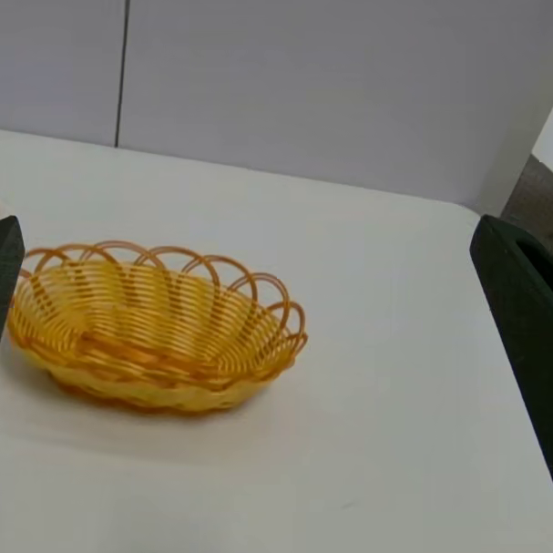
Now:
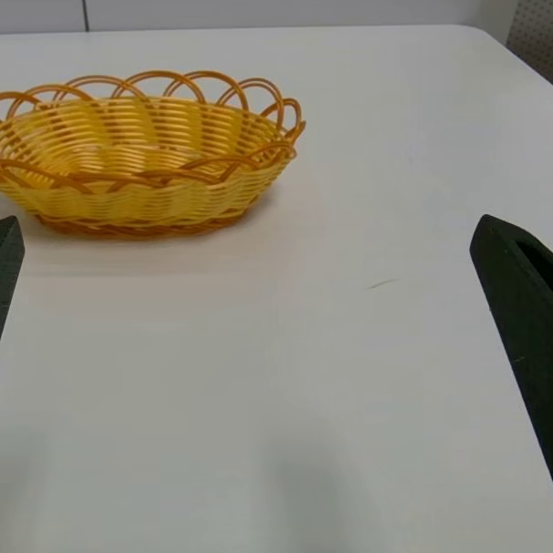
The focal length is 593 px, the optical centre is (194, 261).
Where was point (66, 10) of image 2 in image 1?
[100, 126]
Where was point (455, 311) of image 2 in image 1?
[415, 546]
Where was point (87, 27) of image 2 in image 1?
[116, 142]
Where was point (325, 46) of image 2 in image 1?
[334, 207]
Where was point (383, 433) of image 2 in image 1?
out of view
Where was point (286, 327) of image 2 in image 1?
[261, 540]
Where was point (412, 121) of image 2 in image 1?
[402, 312]
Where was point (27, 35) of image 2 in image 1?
[60, 141]
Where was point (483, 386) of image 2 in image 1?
out of view
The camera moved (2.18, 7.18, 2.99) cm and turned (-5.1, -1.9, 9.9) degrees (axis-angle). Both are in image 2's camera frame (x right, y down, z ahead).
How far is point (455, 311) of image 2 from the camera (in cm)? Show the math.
Match in image 1: (415, 546)
Lens distortion: small
With the camera's turn undone = (415, 546) rotated by (5.1, 1.9, -9.9) degrees = (470, 445)
Disparity in y = 445 - 311 = 134 px
Pixels from centre = 445 - 261 = 184 px
Depth = (focal length * move down - pixels from centre * move ahead) / disparity = (593 * 7.18 - 184 * 2.99) / 134 = (4257.74 - 550.16) / 134 = 3707.58 / 134 = 27.7 cm
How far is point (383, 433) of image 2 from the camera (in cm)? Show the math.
Match in image 1: out of view, so can't triangulate
Depth: about 21.9 cm
